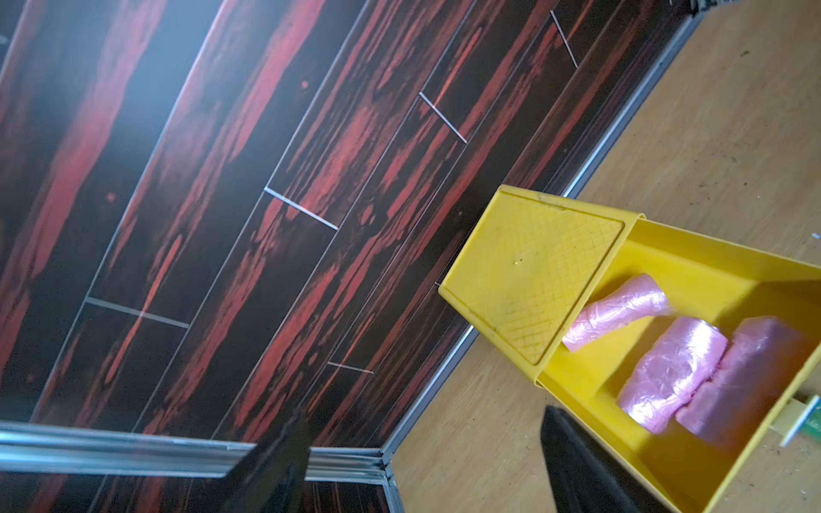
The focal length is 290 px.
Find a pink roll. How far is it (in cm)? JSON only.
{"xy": [680, 362], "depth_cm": 24.4}
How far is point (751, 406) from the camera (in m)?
0.211
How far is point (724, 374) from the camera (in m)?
0.227
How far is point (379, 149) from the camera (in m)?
0.411
